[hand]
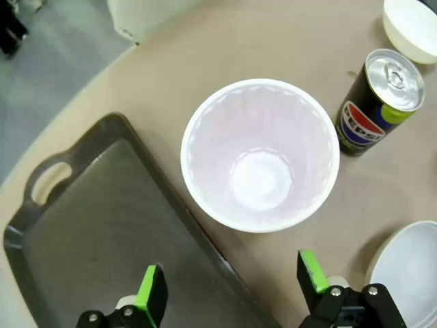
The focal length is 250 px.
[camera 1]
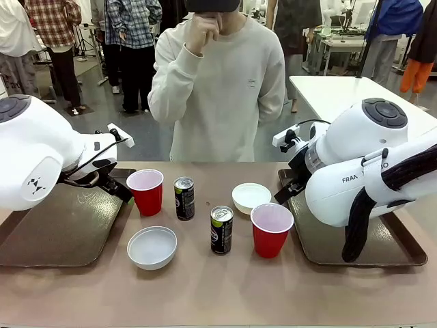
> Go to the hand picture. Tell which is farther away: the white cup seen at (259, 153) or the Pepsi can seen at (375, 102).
the white cup
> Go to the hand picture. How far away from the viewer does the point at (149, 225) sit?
25.3cm
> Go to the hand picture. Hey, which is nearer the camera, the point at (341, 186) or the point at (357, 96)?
the point at (357, 96)
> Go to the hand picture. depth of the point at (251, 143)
23.7cm
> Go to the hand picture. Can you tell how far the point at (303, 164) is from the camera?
20.2cm
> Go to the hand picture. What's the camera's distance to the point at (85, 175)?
28.2cm
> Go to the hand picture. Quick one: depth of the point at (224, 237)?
24.3cm
